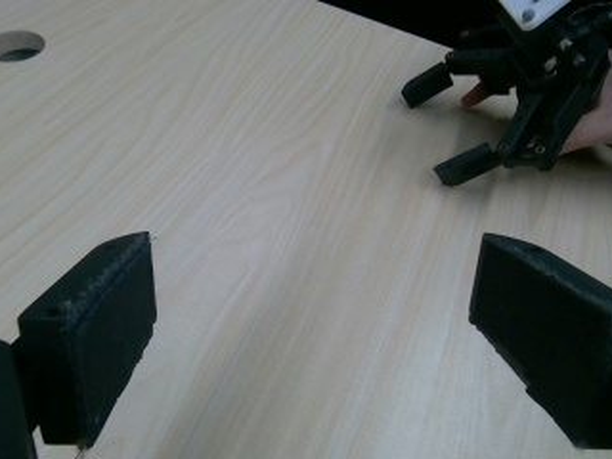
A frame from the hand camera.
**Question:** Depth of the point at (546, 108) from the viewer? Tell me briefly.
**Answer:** From the viewpoint of this photo, the point at (546, 108) is 29.0 cm away.

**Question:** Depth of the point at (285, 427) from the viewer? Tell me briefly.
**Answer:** From the viewpoint of this photo, the point at (285, 427) is 20.8 cm away.

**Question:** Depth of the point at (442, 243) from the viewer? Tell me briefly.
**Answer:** From the viewpoint of this photo, the point at (442, 243) is 29.5 cm away.

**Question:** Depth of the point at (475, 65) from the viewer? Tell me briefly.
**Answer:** From the viewpoint of this photo, the point at (475, 65) is 33.8 cm away.

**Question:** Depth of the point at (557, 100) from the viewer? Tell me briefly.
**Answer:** From the viewpoint of this photo, the point at (557, 100) is 28.3 cm away.

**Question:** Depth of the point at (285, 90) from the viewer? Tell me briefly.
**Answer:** From the viewpoint of this photo, the point at (285, 90) is 36.6 cm away.

